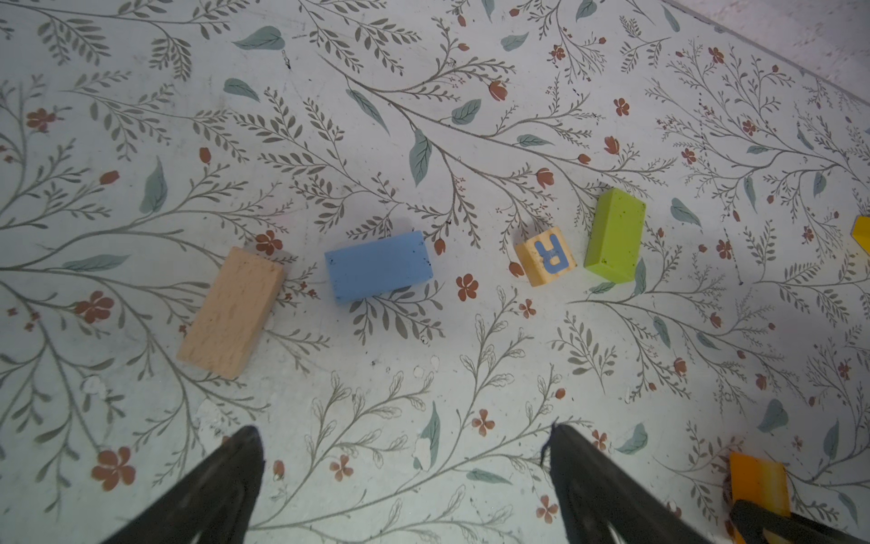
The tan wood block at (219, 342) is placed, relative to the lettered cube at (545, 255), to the left in this shot.
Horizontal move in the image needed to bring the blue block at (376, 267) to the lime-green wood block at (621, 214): right.
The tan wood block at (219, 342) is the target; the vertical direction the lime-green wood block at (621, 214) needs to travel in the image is down.
